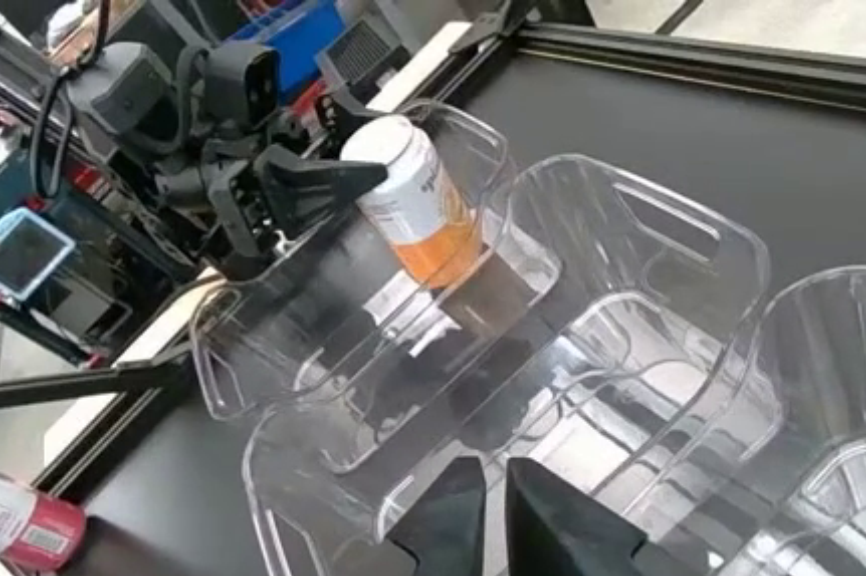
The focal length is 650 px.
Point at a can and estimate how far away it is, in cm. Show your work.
Location: (414, 197)
Opposite edges: (364, 125), (461, 280)
Size in pixels = √((461 − 364)² + (280 − 125)²) = 183 px
Real size ≈ 12.9 cm
Depth = focal length × real size ÷ size in pixels = 650 × 12.9 ÷ 183 = 45.8 cm
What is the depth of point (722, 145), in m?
0.44
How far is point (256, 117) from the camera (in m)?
0.44
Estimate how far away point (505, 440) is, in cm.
40.7
